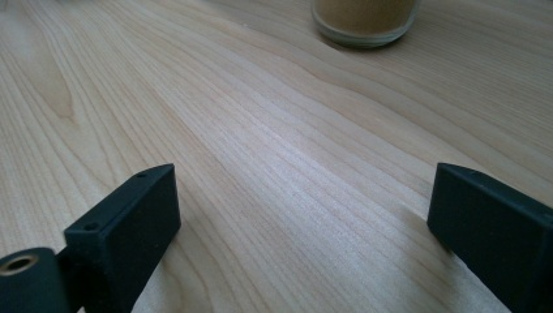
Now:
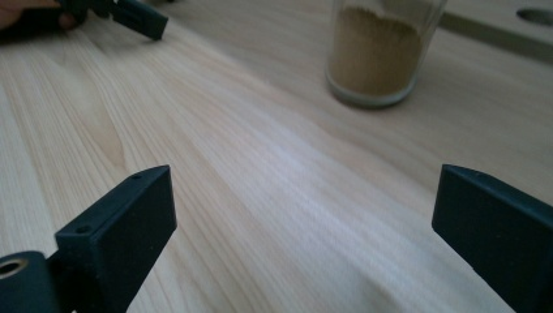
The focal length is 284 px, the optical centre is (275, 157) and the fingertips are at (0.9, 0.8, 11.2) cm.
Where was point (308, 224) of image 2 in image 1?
[294, 178]
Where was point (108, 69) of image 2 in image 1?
[59, 15]
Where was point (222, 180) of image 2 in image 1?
[190, 131]
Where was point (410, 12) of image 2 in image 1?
out of view
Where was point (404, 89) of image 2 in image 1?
[401, 28]
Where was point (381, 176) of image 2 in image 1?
[379, 122]
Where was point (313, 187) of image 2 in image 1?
[298, 134]
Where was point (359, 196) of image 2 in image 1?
[354, 144]
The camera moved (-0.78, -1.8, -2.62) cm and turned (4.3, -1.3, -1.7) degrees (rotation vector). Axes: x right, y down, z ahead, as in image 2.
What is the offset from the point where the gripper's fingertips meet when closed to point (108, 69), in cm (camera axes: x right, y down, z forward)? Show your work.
In image 1: (59, 15)
Lens distortion: small
Without the rotation = (59, 15) rotated by (-4.3, 1.3, 1.7) degrees = (80, 37)
Disparity in y = 37 - 69 = -32 px
Pixels from centre = 37 - 157 = -120 px
Depth = (focal length · move down - pixels from centre · move ahead) / disparity = (284 · (-1.8) - (-120) · (-2.62)) / (-32) = (-511.2 - 314.4) / (-32) = -825.6 / (-32) = 25.8 cm
Right of the camera = (x - centre x) · depth / focal length = (108 - 275) · 25.8 / 284 = -15.2 cm
Down from the camera = (y - centre y) · depth / focal length = (69 - 157) · 25.8 / 284 = -8.0 cm
From the fingertips = (right, down, depth) - fingertips = (-15.2, -8.0, 25.8) - (0.9, 0.8, 11.2) = (-16.1, -8.8, 14.6) cm
Would the fingertips close on that exact spot? no
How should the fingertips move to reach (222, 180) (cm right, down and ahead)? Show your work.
In image 1: (190, 131)
Lens distortion: small
Without the rotation = (190, 131) rotated by (-4.3, 1.3, 1.7) degrees = (198, 150)
Disparity in y = 150 - 180 = -30 px
Pixels from centre = 150 - 157 = -7 px
Depth = (focal length · move down - pixels from centre · move ahead) / disparity = (284 · (-1.8) - (-7) · (-2.62)) / (-30) = (-511.2 - 18.34) / (-30) = -529.54 / (-30) = 17.7 cm
Right of the camera = (x - centre x) · depth / focal length = (222 - 275) · 17.7 / 284 = -3.3 cm
Down from the camera = (y - centre y) · depth / focal length = (180 - 157) · 17.7 / 284 = 1.4 cm
From the fingertips = (right, down, depth) - fingertips = (-3.3, 1.4, 17.7) - (0.9, 0.8, 11.2) = (-4.2, 0.6, 6.5) cm
Would the fingertips close on that exact spot? no
